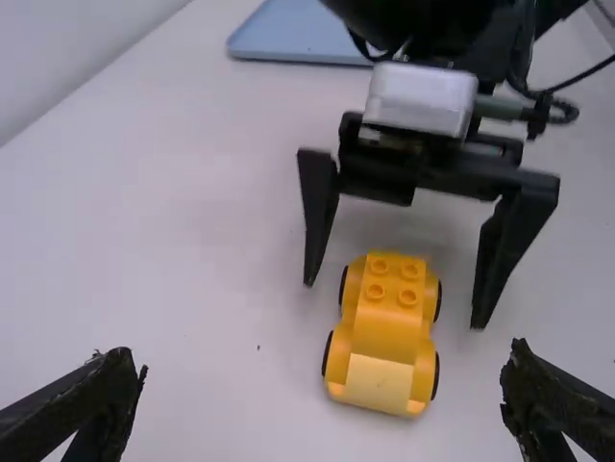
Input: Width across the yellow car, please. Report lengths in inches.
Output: around 2.0 in
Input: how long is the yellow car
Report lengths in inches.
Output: around 3.3 in
